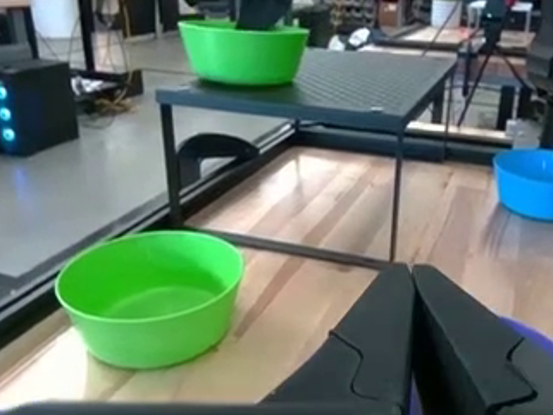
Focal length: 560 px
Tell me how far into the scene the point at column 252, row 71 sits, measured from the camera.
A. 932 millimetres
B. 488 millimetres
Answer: B
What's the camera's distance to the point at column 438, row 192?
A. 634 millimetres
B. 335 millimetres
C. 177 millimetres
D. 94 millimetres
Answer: A
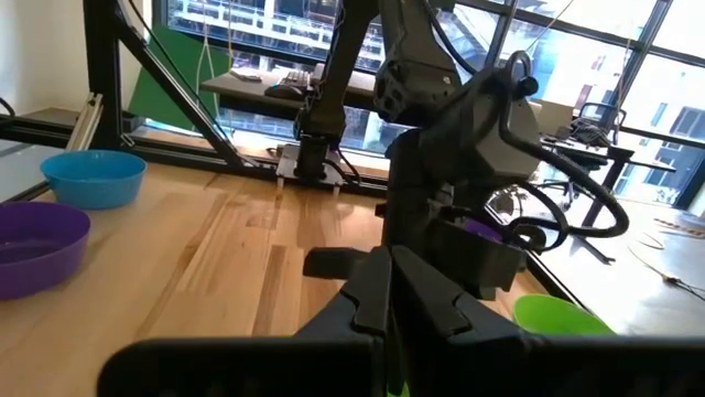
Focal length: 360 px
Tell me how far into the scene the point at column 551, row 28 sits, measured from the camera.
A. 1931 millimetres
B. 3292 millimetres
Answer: B
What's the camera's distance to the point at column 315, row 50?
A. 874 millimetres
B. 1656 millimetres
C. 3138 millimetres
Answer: C
